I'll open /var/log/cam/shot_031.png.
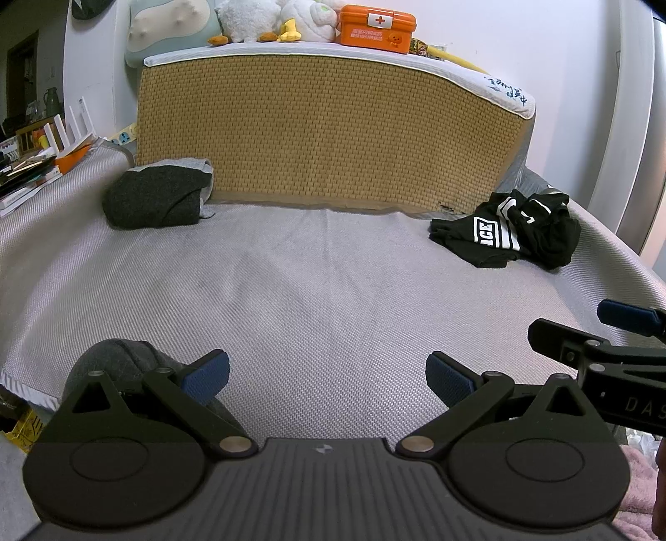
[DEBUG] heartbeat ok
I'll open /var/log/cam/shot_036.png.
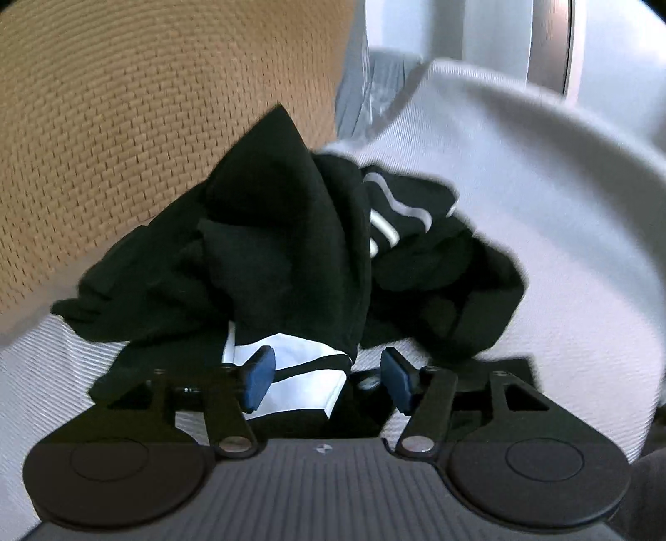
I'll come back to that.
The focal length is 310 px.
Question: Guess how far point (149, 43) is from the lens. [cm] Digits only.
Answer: 22.3

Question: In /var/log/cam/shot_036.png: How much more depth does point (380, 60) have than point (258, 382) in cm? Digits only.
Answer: 35.8

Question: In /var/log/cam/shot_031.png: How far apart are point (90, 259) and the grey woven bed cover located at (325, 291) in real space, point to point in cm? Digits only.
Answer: 46.8

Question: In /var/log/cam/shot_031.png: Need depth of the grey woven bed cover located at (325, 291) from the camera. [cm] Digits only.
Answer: 50.7

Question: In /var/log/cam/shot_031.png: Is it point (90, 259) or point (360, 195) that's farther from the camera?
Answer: point (360, 195)

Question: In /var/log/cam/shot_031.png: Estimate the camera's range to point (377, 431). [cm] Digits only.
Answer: 33.5

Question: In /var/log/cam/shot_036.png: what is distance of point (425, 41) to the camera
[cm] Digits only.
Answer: 67.7

